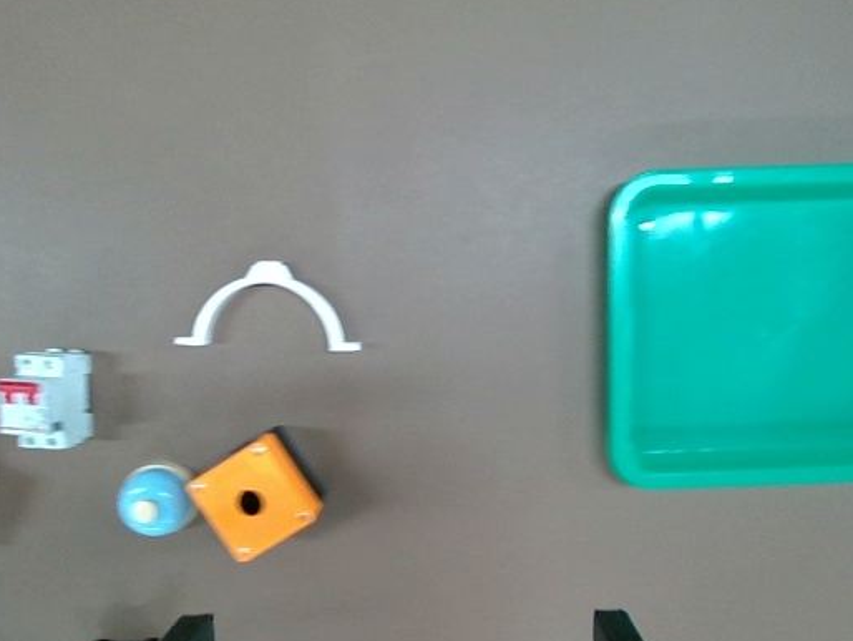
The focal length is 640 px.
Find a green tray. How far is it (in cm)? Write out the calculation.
Pixel: (792, 303)
Edge pixels: (786, 166), (795, 481)
Span in the image = sqrt((795 - 786)^2 + (481 - 166)^2) = 315 px
Actual span ≈ 26.2 cm
Depth = focal length * actual span / span in the image = 640 * 26.2 / 315 = 53.2 cm
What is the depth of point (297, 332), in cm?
55.2
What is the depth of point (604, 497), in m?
0.579
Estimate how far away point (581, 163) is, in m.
0.530
